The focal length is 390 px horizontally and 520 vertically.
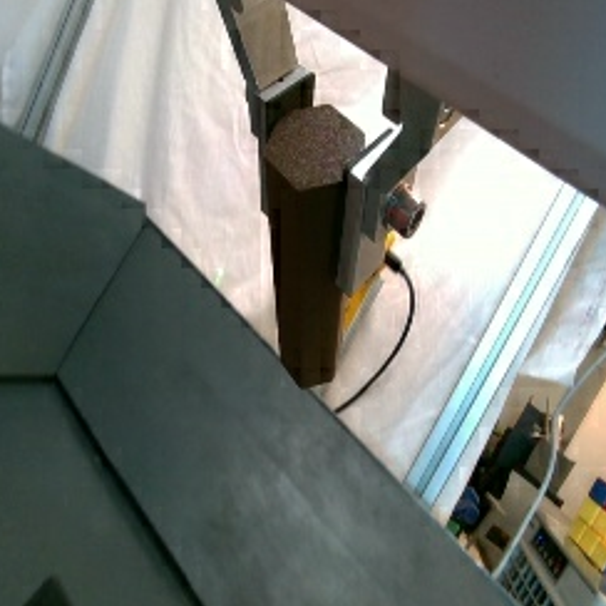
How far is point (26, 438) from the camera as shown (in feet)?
1.174

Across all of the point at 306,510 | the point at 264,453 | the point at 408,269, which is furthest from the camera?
the point at 408,269

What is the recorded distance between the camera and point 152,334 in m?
0.481

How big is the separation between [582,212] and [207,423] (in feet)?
1.555

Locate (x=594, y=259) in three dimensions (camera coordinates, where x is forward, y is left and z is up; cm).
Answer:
(47.3, -35.1, 3.9)

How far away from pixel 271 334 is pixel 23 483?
351 millimetres

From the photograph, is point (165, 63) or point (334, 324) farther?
point (165, 63)

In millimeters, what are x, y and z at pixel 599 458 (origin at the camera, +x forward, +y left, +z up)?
(2700, -2047, -804)

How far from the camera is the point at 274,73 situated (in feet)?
0.426

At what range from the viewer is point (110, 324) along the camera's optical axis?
18.98 inches

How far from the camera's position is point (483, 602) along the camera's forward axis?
0.368 meters

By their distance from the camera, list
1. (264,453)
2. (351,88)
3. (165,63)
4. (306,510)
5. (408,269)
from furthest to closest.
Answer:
(165,63), (351,88), (408,269), (264,453), (306,510)

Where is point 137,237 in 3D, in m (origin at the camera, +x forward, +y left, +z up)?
(0.569, 0.245, 0.073)

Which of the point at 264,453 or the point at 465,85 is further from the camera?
the point at 264,453

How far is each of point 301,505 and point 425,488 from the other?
16.4cm

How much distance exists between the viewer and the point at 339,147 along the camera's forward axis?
0.124 metres

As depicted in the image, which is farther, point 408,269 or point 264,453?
point 408,269

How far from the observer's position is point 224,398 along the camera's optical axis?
44.7 cm

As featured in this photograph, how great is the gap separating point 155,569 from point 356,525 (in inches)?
7.63

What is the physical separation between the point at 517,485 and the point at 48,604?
2.523 metres

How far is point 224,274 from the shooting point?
2.132 ft

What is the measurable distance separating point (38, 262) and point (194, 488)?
26.1cm

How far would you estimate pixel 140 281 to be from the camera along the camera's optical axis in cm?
52.5
